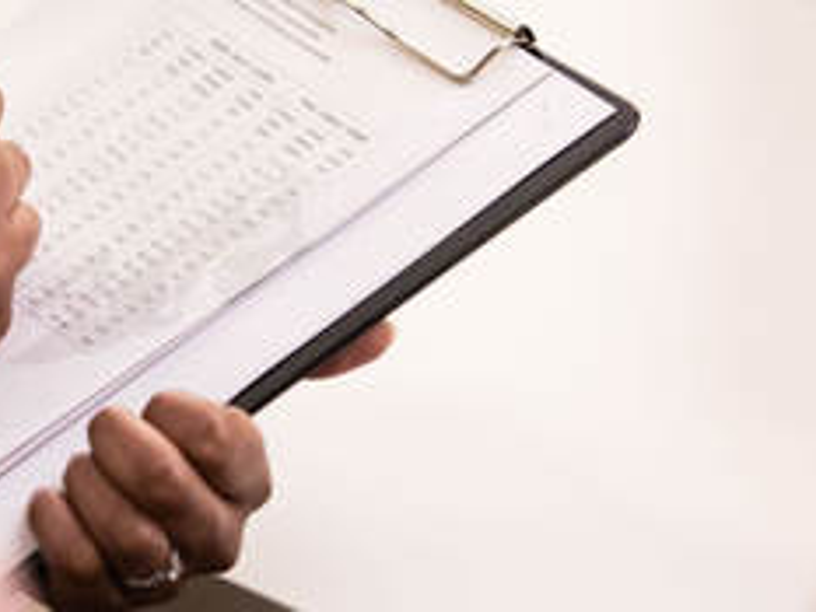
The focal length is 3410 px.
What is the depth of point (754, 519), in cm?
129.1
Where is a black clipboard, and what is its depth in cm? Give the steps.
Location: (436, 253)
Endpoints: (36, 582), (625, 99)
Span in pixels = √((625 − 36)² + (582 − 99)²) = 762 px
True span ≈ 27.0 cm
Distance = focal length × true span ÷ span in pixels = 3410 × 27.0 ÷ 762 = 120.8 cm
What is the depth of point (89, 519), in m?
1.158
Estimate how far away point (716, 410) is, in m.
1.320
